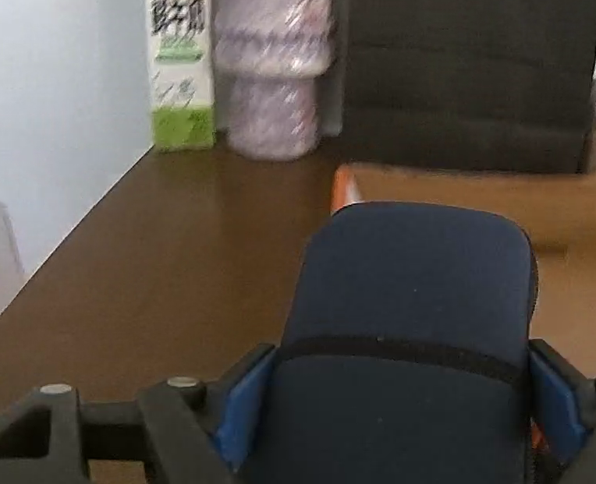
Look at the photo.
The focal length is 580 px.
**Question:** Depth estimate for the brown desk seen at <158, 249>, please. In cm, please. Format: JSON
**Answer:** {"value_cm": 48.3}

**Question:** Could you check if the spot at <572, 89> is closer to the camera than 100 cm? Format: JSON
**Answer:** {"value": true}

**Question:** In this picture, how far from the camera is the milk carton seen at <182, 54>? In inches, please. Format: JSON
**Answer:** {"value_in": 24.0}

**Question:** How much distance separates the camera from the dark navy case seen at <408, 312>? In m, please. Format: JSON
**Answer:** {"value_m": 0.142}

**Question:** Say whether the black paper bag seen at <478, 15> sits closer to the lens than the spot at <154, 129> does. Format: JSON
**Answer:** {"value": true}

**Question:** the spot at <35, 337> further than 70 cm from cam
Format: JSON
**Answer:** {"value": false}

